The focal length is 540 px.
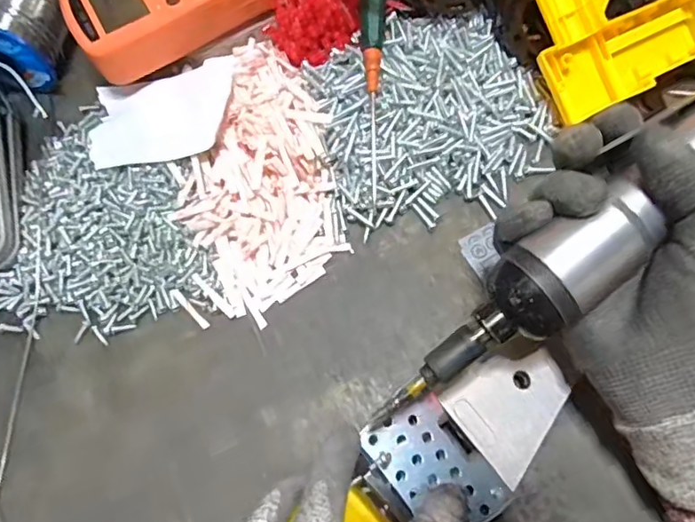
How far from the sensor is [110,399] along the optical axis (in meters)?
0.307

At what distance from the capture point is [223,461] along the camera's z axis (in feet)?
0.973

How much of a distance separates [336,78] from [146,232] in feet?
0.494

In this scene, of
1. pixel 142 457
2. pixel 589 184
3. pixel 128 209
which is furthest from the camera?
pixel 128 209

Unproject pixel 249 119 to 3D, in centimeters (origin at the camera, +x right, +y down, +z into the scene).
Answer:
(-5.8, -8.4, 32.1)

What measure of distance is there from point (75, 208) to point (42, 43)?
11.4cm

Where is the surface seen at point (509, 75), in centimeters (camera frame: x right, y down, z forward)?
(10.7, -12.2, 34.9)

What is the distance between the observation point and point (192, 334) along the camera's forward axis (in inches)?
12.43

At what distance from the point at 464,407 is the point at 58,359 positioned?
22.7 cm

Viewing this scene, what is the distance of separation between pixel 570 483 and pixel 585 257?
0.419ft

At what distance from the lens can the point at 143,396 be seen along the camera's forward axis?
307 millimetres

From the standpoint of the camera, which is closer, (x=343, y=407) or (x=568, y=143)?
(x=568, y=143)

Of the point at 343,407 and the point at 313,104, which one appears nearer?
the point at 343,407

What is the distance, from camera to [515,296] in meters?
0.230

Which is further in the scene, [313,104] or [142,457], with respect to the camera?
[313,104]

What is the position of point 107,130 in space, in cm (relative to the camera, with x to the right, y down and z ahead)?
(-15.2, -8.3, 34.4)

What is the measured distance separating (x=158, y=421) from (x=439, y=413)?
153 mm

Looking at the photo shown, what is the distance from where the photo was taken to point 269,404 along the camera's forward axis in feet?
1.004

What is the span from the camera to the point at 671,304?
22.1 cm

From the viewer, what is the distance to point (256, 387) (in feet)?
1.015

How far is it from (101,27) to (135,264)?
0.142 m

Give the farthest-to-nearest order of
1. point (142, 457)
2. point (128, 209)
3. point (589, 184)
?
point (128, 209) > point (142, 457) > point (589, 184)

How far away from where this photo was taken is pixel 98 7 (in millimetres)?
323
